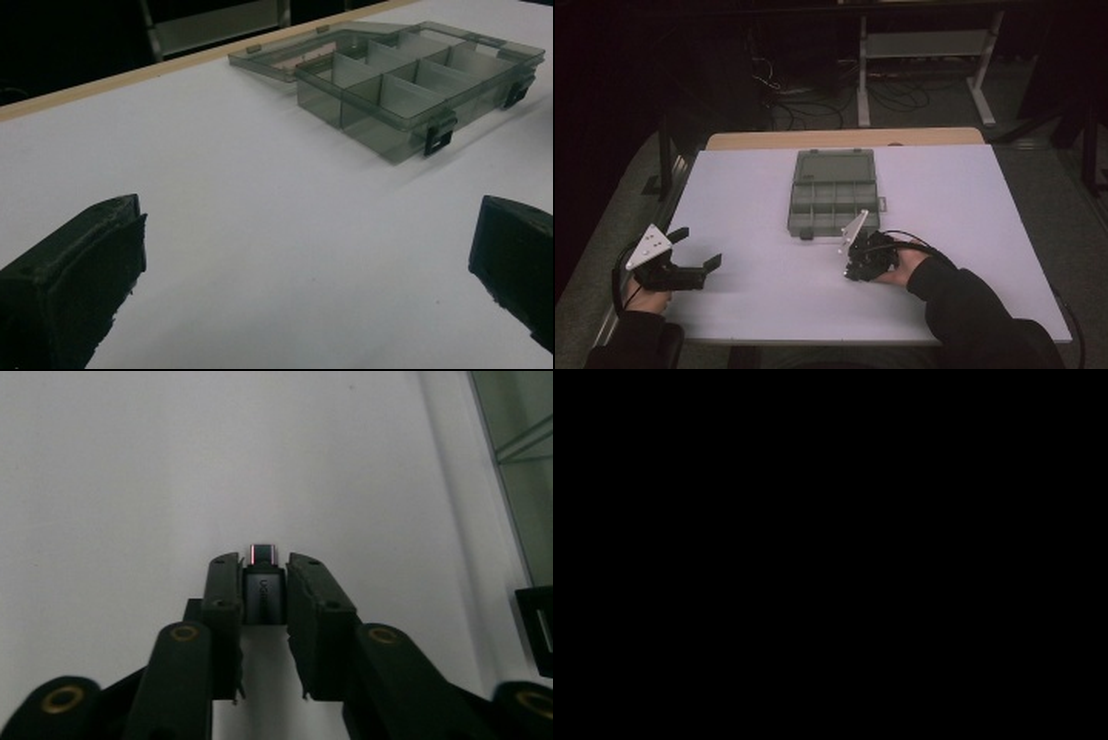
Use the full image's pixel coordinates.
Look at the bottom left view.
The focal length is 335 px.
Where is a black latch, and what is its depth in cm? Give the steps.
Location: (538, 621)
Edges: (535, 588), (535, 664)
Size in the image = 664 − 588 = 76 px
Physical size ≈ 2.4 cm
Distance = focal length × physical size / size in the image = 335 × 2.4 / 76 = 10.6 cm
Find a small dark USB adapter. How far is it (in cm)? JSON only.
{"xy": [263, 582], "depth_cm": 8.9}
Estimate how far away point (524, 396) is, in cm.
10.9
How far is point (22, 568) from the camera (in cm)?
11.6
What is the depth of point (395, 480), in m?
0.119
